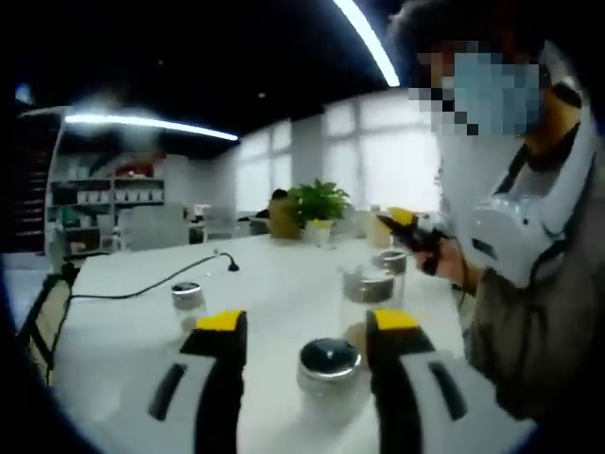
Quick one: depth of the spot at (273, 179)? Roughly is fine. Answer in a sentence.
The depth is 3.7 m.
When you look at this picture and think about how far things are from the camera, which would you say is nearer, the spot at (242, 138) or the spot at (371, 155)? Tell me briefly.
the spot at (371, 155)
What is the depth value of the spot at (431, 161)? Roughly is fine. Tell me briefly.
2.1 m from the camera.
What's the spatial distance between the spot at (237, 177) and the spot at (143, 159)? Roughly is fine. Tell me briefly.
Estimated: 2.7 m.
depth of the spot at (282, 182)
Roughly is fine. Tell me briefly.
Close to 3.6 m.
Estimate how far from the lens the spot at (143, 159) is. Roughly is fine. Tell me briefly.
Roughly 3.4 m from the viewpoint.
